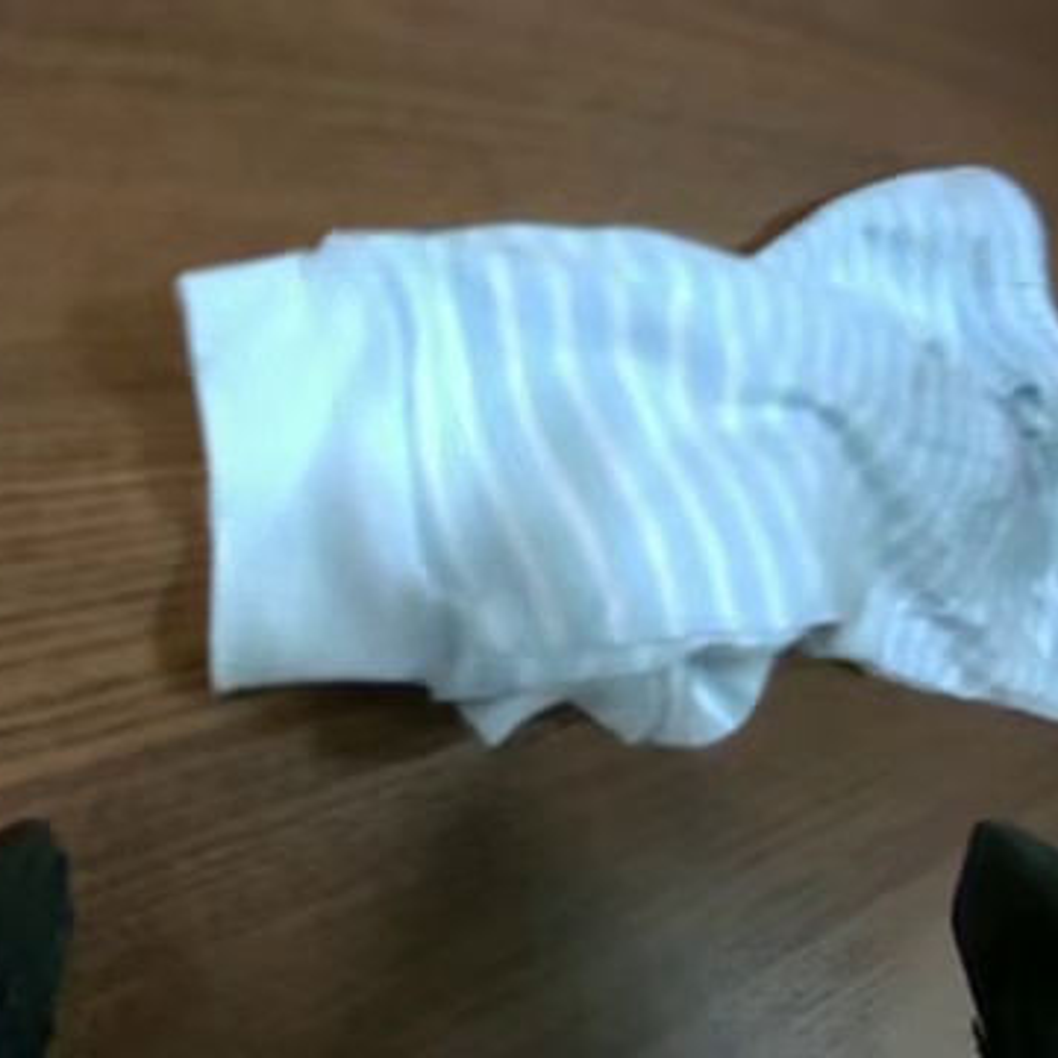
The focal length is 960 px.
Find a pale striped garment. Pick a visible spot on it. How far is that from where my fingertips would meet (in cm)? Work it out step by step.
Where the fingertips would meet: at (512, 868), depth ≈ 9.5 cm
Pale striped garment: at (615, 456), depth ≈ 15.7 cm
Forward = object depth - fingertip depth = 15.7 - 9.5 = 6.2 cm
Right of the fingertips ≈ 1.6 cm
Down from the fingertips ≈ -4.6 cm
Total distance = √(forward² + right² + down²) = √(6.2² + 1.6² + (-4.6)²) = 7.9 cm
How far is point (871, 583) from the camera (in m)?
0.200
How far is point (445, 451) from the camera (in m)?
0.152
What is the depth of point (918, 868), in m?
0.233
